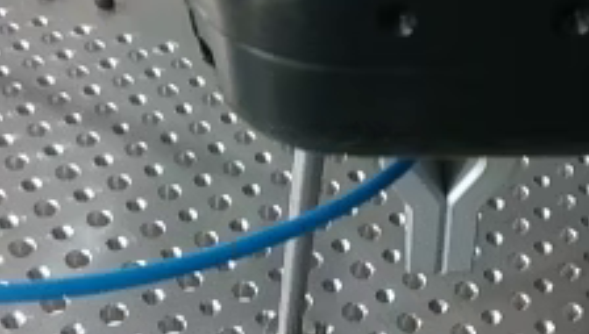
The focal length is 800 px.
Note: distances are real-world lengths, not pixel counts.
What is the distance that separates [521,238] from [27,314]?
0.185 meters

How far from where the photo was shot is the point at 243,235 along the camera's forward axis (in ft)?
1.004

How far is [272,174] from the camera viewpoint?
33.1 cm

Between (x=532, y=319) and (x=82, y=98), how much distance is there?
0.209 meters

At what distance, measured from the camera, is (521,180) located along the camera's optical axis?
1.114ft

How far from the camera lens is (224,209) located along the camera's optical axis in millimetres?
321

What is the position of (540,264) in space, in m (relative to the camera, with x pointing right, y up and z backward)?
(0.096, -0.038, -0.305)

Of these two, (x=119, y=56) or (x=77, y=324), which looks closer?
(x=77, y=324)

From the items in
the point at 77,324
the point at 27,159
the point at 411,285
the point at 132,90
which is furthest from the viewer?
the point at 132,90

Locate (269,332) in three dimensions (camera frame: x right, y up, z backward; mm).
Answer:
(-8, -56, -270)

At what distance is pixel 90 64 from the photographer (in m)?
0.372

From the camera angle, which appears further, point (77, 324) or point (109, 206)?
point (109, 206)

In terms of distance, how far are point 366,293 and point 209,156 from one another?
9.2cm

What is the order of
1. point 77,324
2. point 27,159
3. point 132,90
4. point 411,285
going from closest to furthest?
point 77,324 → point 411,285 → point 27,159 → point 132,90

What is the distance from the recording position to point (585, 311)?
29.0cm

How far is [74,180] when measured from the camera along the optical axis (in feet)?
1.050

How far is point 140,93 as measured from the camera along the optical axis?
1.183ft

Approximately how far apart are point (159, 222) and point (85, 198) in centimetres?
3.2

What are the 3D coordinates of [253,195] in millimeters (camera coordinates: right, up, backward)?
(-16, -12, -321)

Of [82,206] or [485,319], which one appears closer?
[485,319]

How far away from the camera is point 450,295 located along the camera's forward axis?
0.291 meters

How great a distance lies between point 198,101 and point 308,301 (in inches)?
4.60
